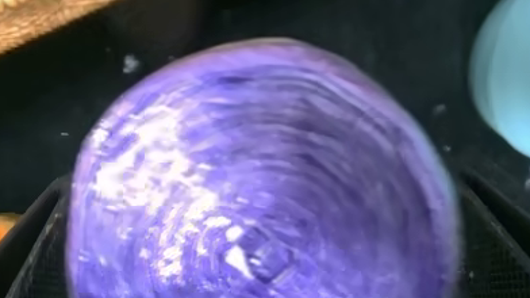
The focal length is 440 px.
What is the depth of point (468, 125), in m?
0.182
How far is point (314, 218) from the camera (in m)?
0.063
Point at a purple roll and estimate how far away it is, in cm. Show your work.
Position in the image: (262, 245)
Edge pixels: (69, 226), (459, 226)
Size in the image = 459 - 69 = 390 px
Actual size ~ 6.1 cm
Depth = focal length * actual size / size in the image = 440 * 6.1 / 390 = 6.9 cm
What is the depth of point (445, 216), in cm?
6.8
